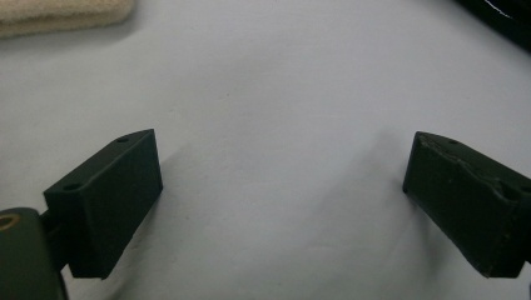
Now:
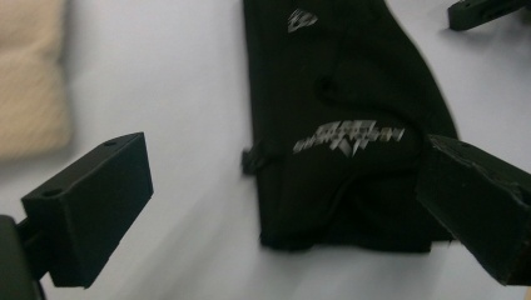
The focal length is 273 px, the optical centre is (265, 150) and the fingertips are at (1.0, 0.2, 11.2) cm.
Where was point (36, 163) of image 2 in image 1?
[94, 33]
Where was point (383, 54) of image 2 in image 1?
out of view
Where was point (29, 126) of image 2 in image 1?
out of view
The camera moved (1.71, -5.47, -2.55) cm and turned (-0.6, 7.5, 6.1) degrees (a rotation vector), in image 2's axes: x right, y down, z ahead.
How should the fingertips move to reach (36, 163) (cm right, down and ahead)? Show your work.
Match in image 1: (94, 33)
Lens distortion: small
Without the rotation = (94, 33) rotated by (0.6, -7.5, -6.1) degrees = (25, 40)
Parallax in y = 40 − 163 = -123 px
Pixels from centre = 40 − 150 = -110 px
Depth = (focal length × move down − pixels from centre × move ahead) / parallax = (273 × (-5.47) − (-110) × (-2.55)) / (-123) = (-1493.31 − 280.5) / (-123) = -1773.81 / (-123) = 14.4 cm
Right of the camera = (x − centre x) × depth / focal length = (36 − 265) × 14.4 / 273 = -12.1 cm
Down from the camera = (y − centre y) × depth / focal length = (163 − 150) × 14.4 / 273 = 0.7 cm
Offset = (right, down, depth) − fingertips = (-12.1, 0.7, 14.4) − (1.0, 0.2, 11.2) = (-13.1, 0.5, 3.2) cm
If I closed now, would that point be between the fingertips? no
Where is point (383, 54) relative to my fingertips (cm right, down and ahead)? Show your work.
Match in image 1: out of view, so can't triangulate
Estimated depth ≈ 14.6 cm
Right of the camera = (x − centre x) × depth / focal length = (383 − 265) × 14.6 / 273 = 6.3 cm
Down from the camera = (y − centre y) × depth / focal length = (54 − 150) × 14.6 / 273 = -5.1 cm
Offset = (right, down, depth) − fingertips = (6.3, -5.1, 14.6) − (1.0, 0.2, 11.2) = (5.3, -5.3, 3.4) cm
If I closed now, would that point be between the fingertips? no
